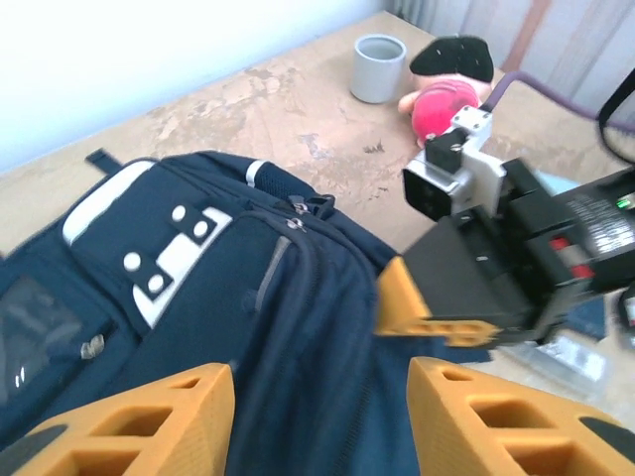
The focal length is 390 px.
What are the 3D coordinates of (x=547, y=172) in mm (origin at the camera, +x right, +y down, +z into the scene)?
(317, -86, 520)

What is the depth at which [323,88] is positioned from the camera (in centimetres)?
61.2

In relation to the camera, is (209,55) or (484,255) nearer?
(484,255)

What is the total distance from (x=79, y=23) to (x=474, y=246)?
1.806ft

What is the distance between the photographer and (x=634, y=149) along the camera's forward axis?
55.3 cm

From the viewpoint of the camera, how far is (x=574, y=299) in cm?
16.7

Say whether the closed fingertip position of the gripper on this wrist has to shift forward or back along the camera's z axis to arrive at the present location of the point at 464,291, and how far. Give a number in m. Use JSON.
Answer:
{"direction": "forward", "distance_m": 0.089}

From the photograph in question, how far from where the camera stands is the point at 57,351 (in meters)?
0.310

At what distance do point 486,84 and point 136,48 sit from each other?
504 millimetres

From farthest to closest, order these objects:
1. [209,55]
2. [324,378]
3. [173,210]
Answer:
1. [209,55]
2. [173,210]
3. [324,378]

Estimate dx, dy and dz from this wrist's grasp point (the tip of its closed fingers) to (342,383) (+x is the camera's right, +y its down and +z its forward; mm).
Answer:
(12, 31, 77)

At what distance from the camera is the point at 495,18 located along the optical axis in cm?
68.7

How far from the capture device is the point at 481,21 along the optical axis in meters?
0.708

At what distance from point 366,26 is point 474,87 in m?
0.319

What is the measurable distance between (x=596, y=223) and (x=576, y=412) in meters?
0.151

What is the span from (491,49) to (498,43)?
0.016m

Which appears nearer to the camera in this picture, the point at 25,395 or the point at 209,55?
the point at 25,395

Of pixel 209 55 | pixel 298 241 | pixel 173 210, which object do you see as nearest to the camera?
pixel 298 241

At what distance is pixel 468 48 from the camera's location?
536 millimetres

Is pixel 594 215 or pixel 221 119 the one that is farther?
pixel 221 119

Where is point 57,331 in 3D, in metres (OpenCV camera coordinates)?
(-0.214, 0.080, 0.319)

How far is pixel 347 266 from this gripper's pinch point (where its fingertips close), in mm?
116

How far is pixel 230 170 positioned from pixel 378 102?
0.295 meters

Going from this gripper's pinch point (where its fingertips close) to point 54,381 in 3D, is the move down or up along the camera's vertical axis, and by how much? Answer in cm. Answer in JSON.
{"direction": "down", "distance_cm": 7.9}

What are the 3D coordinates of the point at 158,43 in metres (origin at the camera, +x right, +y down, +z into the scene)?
(-0.230, -0.285, 0.567)

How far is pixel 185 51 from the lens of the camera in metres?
0.604

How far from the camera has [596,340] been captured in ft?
1.244
